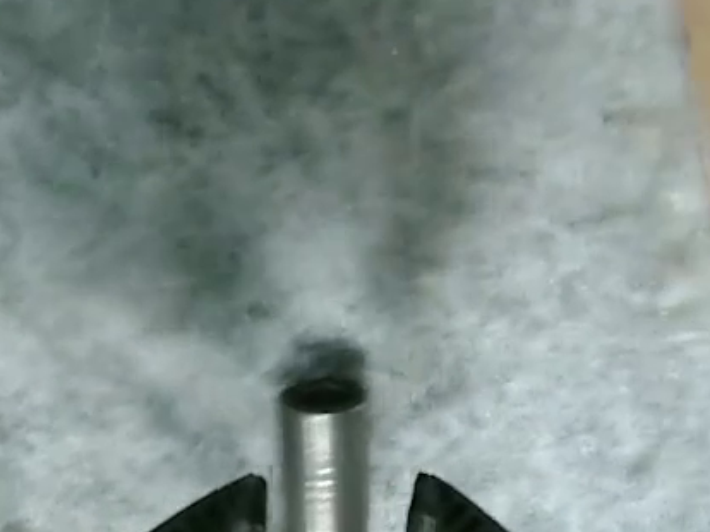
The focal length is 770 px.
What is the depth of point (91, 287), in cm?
13.5
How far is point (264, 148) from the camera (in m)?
0.137
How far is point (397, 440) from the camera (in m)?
0.165
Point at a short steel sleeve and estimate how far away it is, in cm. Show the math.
Location: (321, 467)
Endpoints: (278, 473), (367, 473)
Size in the image = 367 - 278 = 89 px
Actual size ~ 1.8 cm
Depth = focal length * actual size / size in the image = 770 * 1.8 / 89 = 15.6 cm
